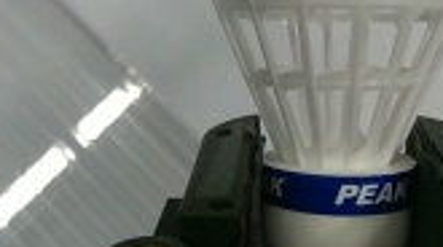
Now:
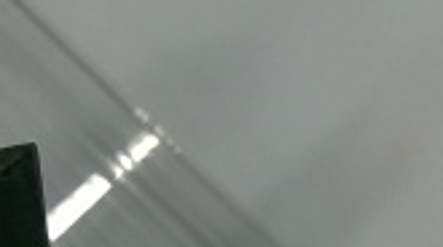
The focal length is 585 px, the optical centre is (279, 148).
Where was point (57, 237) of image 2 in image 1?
[56, 156]
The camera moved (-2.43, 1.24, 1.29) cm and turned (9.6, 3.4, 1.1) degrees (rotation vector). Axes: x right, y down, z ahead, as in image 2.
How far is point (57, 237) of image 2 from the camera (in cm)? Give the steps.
In image 1: (56, 156)
Lens distortion: small
Corrected for the turn = (56, 156) rotated by (-9.6, -3.4, -1.1) degrees = (12, 262)
Shift in x = 12 − 57 = -45 px
Pixels from centre = 12 − 279 = -267 px
Depth = (focal length × move right − pixels from centre × move ahead) / shift = (585 × (-2.43) − (-267) × 1.29) / (-45) = (-1421.55 − (-344.43)) / (-45) = -1077.12 / (-45) = 23.9 cm
